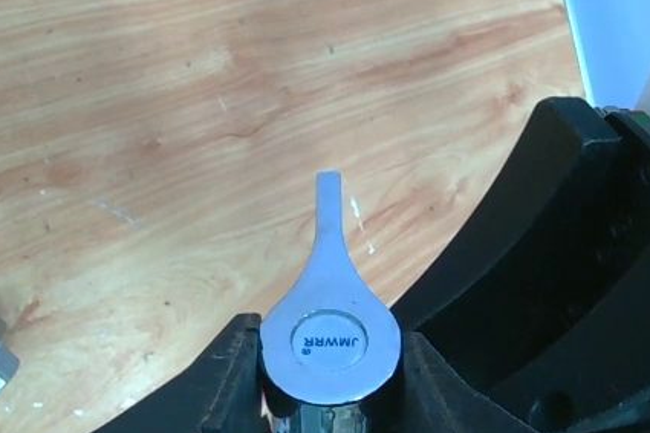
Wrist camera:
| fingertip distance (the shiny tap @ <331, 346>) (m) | 0.02 |
